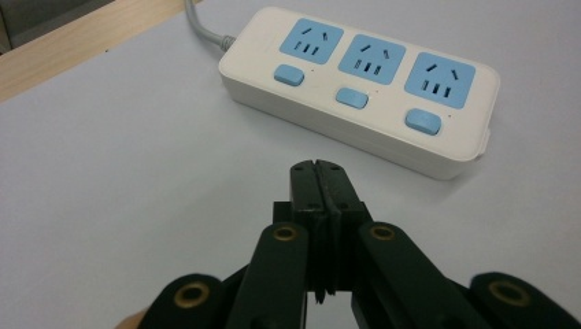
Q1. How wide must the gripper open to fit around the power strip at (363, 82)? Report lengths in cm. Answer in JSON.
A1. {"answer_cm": 7.4}

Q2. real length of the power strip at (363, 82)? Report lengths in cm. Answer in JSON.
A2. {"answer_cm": 16.8}

